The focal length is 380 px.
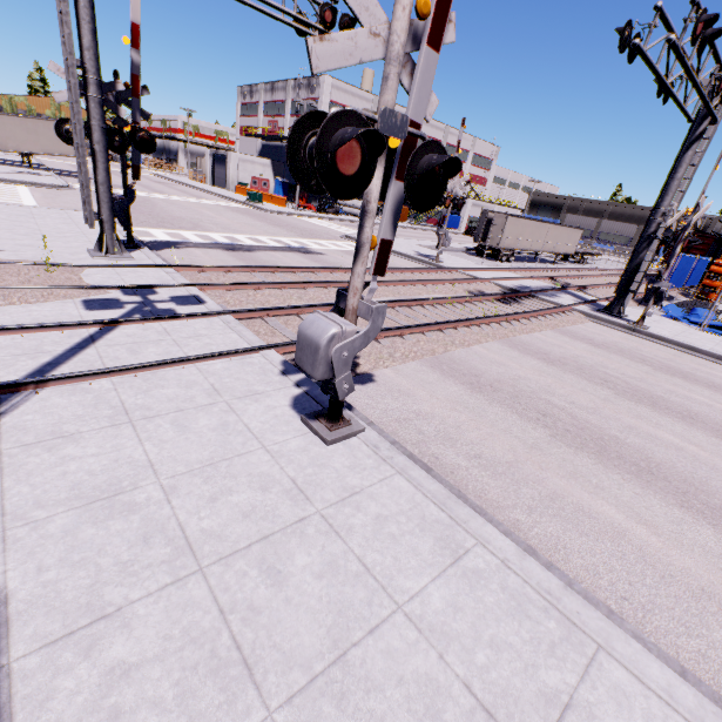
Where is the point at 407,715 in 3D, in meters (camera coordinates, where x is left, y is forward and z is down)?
(-0.33, 2.58, 2.46)

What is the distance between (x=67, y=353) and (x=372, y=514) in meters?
5.62

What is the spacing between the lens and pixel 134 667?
2.56m

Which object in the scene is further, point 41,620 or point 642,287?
point 642,287

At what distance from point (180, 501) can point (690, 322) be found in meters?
23.7

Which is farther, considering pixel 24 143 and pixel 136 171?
pixel 24 143

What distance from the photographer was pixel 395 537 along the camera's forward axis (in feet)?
12.9

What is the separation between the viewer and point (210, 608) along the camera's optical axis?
2.99m

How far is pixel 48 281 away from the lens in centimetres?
886

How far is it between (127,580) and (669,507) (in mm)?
7037

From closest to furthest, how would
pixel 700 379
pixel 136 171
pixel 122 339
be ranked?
pixel 122 339 < pixel 700 379 < pixel 136 171

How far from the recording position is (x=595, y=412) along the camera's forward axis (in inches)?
323

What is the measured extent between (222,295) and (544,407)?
8.74 metres

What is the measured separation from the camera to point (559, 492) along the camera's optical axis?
550 centimetres

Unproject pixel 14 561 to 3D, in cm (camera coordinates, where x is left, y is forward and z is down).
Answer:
(284, 305, 165)

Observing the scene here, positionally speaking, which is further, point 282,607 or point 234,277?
point 234,277

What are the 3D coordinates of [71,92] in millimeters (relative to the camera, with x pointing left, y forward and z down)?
(7803, 10155, -7232)

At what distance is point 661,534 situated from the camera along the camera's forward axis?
16.6ft

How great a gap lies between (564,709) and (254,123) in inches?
2840

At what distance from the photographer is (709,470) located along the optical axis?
268 inches

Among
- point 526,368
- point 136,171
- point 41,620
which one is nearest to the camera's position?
point 41,620

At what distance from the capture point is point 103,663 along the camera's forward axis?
2.55 m

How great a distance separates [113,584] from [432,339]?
8.74 metres
